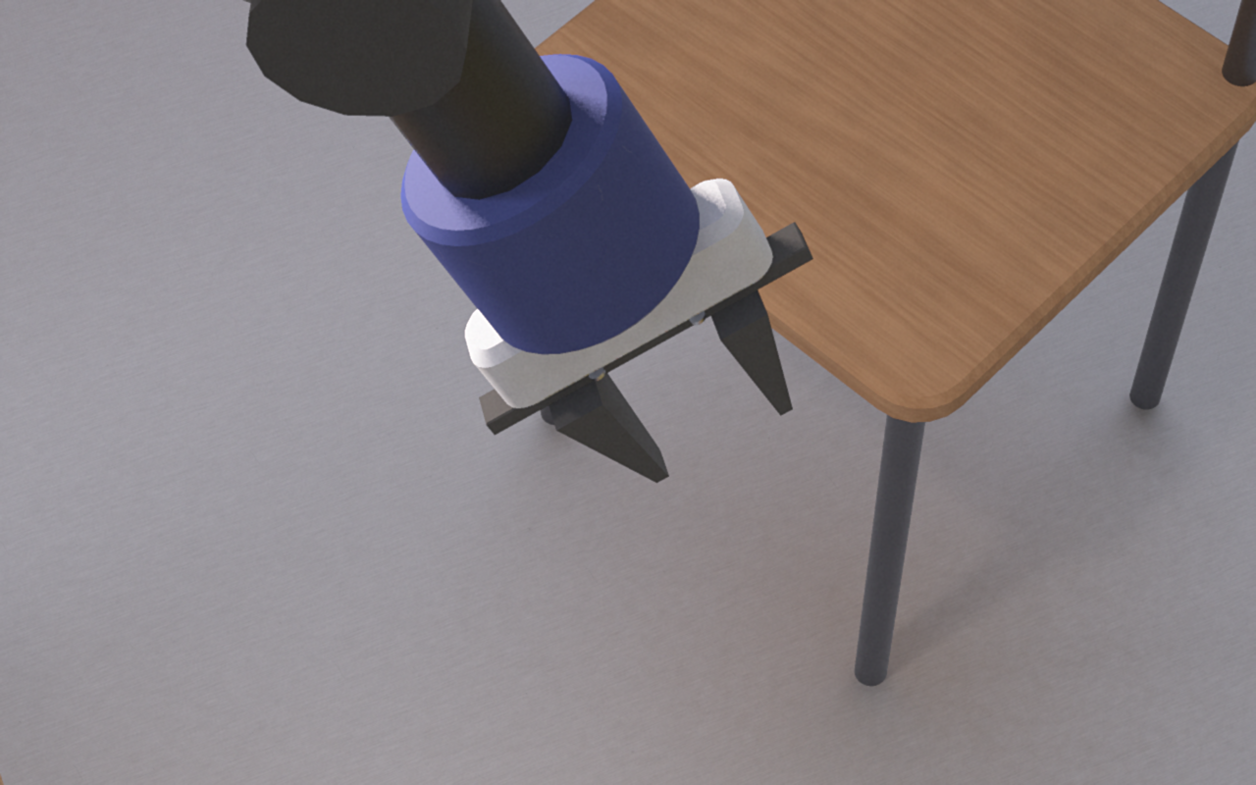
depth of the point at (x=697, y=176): 71.0in
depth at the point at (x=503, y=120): 25.1in
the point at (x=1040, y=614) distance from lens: 83.4in
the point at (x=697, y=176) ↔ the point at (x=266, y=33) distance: 47.8in
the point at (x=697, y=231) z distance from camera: 27.0in
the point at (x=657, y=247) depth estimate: 26.3in
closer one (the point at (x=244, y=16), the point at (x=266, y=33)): the point at (x=266, y=33)
